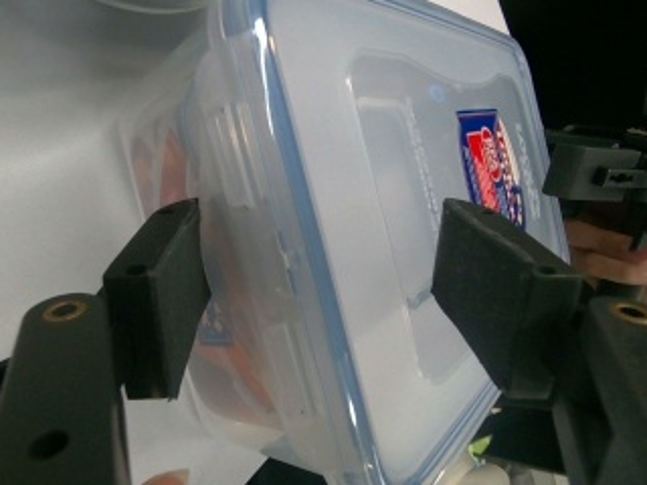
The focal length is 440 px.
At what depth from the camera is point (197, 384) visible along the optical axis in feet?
0.42

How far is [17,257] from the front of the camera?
10.1cm

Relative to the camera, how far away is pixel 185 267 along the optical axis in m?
0.08

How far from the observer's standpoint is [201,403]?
131 millimetres

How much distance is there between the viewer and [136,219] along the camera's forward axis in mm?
126

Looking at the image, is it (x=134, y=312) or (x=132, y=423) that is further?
(x=132, y=423)

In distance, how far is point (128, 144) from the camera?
0.13 meters

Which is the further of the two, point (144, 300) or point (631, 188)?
point (631, 188)

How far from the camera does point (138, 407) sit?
0.12 metres

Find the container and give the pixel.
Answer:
(350, 251)

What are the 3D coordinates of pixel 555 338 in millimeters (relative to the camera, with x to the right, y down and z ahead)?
(38, 16, 75)

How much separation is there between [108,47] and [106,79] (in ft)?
0.04

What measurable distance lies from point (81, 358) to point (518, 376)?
0.07m

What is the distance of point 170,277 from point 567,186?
0.590 ft

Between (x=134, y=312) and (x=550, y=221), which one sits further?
(x=550, y=221)

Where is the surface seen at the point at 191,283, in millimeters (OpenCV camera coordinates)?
(-27, 8, 87)

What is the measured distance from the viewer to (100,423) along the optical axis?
4.5 centimetres

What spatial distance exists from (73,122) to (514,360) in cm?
12.3
